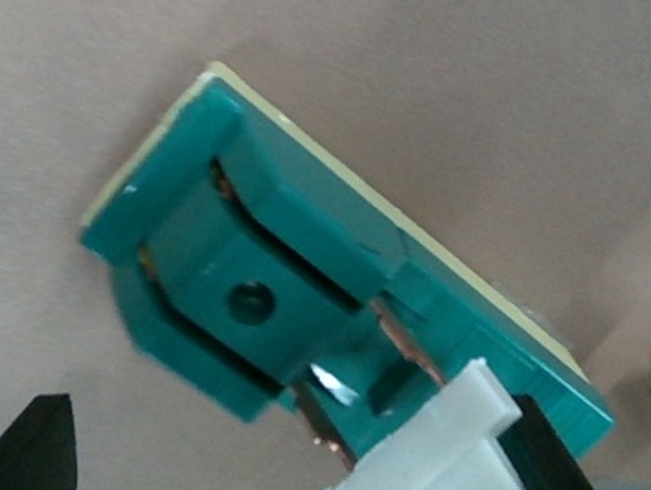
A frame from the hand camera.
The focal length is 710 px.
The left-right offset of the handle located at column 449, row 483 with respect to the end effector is 31mm to the right.
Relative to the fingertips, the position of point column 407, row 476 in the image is lower.
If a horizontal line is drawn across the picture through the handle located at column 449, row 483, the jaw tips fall above it.
